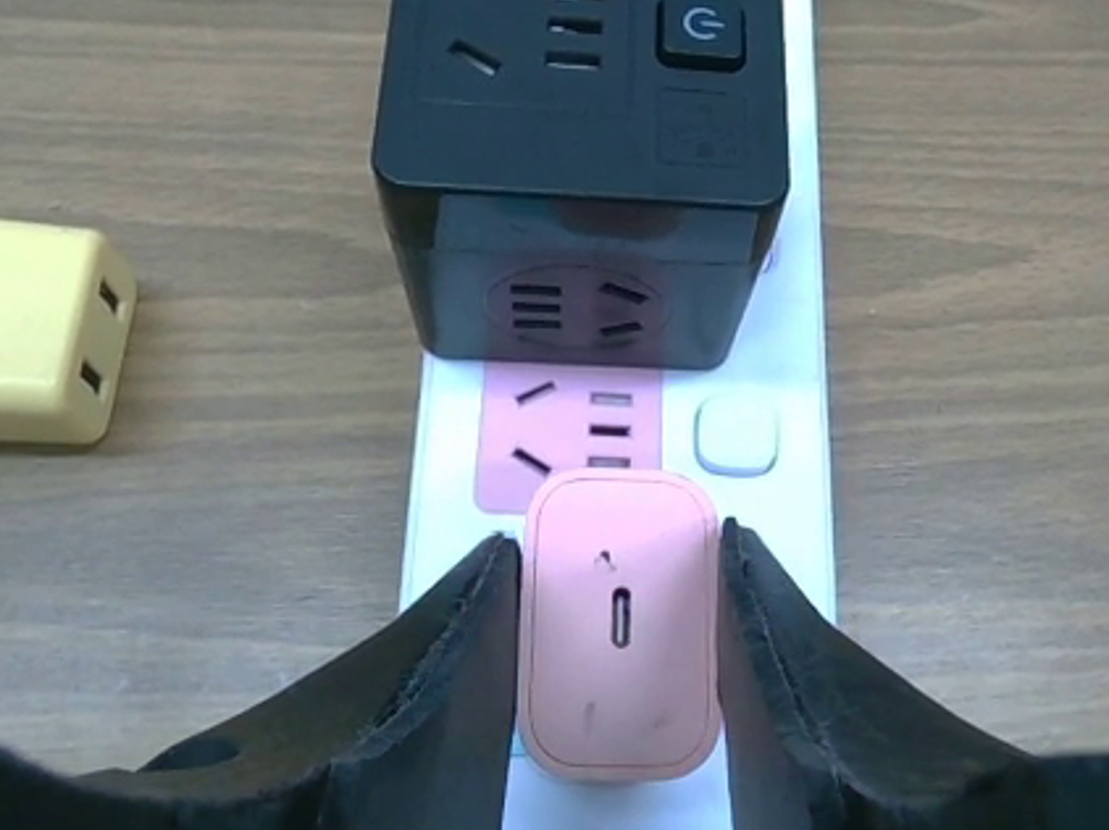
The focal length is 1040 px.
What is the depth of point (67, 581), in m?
0.197
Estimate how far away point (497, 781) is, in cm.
12.7
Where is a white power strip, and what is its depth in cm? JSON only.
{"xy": [789, 382], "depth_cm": 18.5}
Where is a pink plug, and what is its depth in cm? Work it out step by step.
Pixel: (624, 673)
Edge pixels: (618, 471), (618, 781)
Span in the image = 781 − 471 = 310 px
Physical span ≈ 4.1 cm
Distance = focal length × physical span ÷ span in the image = 1040 × 4.1 ÷ 310 = 13.8 cm
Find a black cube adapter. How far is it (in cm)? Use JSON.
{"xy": [587, 80], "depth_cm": 13.4}
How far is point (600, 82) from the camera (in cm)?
13.4
